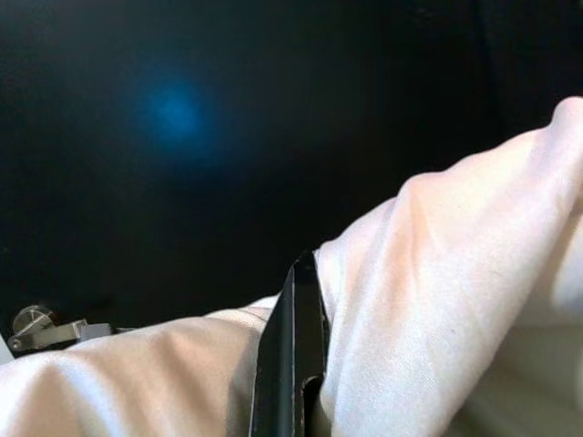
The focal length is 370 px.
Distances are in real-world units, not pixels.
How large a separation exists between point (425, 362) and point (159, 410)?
0.05 metres

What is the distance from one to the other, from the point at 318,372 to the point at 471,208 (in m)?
0.04

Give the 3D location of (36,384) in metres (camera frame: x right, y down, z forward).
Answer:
(-0.050, 0.033, 0.072)

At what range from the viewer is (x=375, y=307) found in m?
0.07

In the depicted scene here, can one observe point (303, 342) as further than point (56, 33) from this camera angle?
No

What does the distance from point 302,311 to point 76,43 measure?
1.752ft

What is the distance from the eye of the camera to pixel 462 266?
0.213ft

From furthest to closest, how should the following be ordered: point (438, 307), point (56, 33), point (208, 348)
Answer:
point (56, 33)
point (208, 348)
point (438, 307)

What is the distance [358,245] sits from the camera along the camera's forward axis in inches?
3.39

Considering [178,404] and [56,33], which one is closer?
[178,404]

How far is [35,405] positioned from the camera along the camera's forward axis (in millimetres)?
70

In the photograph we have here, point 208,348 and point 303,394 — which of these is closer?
point 303,394

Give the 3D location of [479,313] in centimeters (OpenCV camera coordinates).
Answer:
(3.1, 1.7, 6.2)

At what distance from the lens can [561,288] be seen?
7.0 centimetres

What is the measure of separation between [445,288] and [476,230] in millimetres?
13

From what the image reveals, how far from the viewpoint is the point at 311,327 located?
74 mm

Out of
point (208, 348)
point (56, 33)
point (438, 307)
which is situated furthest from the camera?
point (56, 33)

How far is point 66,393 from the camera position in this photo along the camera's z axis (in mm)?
73

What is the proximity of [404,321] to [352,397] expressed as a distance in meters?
0.01

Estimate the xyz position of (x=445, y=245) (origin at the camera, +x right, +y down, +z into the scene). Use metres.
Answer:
(0.029, 0.006, 0.070)

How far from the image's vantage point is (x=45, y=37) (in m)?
0.47

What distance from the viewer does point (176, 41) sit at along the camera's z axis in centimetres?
47.4
